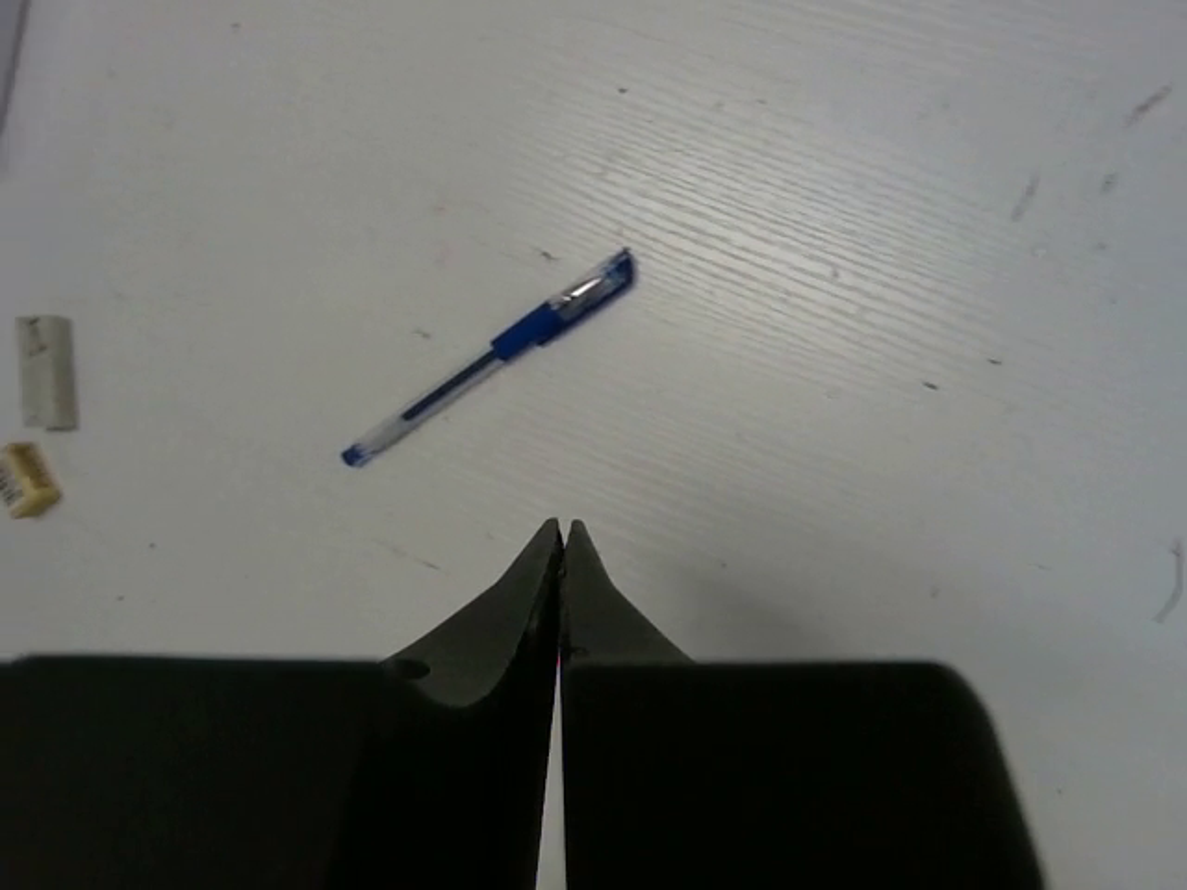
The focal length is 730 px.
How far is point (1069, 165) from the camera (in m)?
0.24
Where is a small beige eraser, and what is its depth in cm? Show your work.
Position in the image: (43, 334)
Edge pixels: (42, 315), (51, 428)
Apparent size = √((51 - 42)² + (428 - 315)²) = 113 px
True size ≈ 5.4 cm
Depth = focal length × true size / apparent size = 730 × 5.4 / 113 = 34.9 cm
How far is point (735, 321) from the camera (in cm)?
27.1
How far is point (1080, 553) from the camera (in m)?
0.25
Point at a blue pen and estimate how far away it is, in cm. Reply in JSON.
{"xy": [612, 279], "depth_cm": 27.8}
